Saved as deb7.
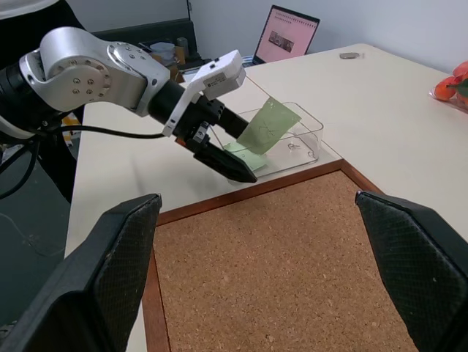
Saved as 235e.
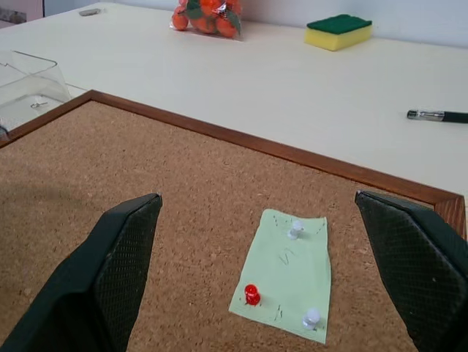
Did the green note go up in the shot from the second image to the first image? Yes
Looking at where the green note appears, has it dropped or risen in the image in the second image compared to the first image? Dropped
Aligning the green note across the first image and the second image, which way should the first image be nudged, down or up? Down
